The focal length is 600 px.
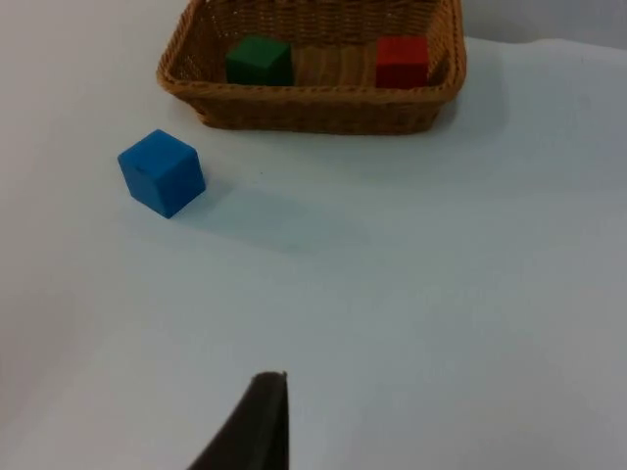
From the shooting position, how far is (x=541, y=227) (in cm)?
51.4

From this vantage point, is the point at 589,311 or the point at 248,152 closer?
the point at 589,311

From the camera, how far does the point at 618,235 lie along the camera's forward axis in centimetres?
50.4

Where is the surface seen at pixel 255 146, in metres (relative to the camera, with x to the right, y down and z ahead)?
(-0.058, -0.107, 0.601)

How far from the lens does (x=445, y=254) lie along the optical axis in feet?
1.640

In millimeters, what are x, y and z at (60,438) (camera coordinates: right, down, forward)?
(-171, 126, 409)

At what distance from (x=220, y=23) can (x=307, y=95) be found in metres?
0.207

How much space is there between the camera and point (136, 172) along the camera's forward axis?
518 mm

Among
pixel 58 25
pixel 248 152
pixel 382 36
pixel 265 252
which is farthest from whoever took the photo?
pixel 58 25

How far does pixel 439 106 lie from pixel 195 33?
10.80 inches

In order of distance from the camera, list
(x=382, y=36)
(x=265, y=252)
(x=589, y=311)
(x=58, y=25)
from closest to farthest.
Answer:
(x=589, y=311) < (x=265, y=252) < (x=382, y=36) < (x=58, y=25)

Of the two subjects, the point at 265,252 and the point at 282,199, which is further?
the point at 282,199

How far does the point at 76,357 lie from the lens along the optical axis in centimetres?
45.0

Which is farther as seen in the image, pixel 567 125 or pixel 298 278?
pixel 567 125

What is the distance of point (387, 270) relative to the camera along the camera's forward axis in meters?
0.491

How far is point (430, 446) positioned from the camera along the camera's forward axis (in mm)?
394

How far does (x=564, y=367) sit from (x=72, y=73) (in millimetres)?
604

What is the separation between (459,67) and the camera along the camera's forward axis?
55.6cm

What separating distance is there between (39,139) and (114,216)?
0.152 meters

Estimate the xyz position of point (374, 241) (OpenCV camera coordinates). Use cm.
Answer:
(5.4, -0.9, 51.2)

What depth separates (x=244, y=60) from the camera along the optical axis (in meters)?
0.589

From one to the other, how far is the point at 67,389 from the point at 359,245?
25.2 cm

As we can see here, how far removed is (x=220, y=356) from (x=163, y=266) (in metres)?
0.106
